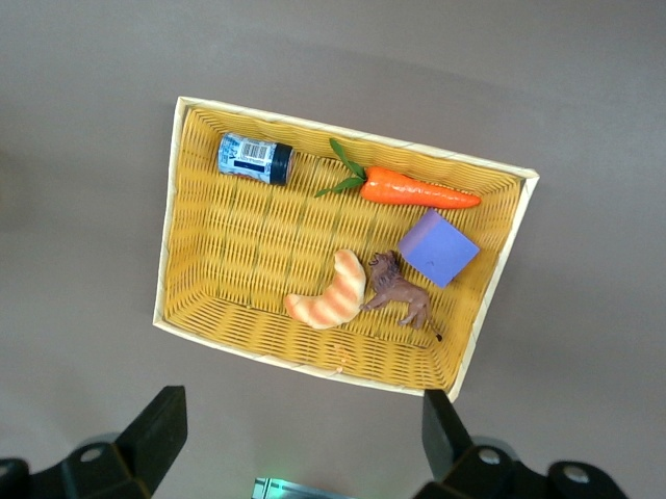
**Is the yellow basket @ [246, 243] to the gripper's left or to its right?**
Left.

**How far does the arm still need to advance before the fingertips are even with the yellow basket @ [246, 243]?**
0.362 metres.

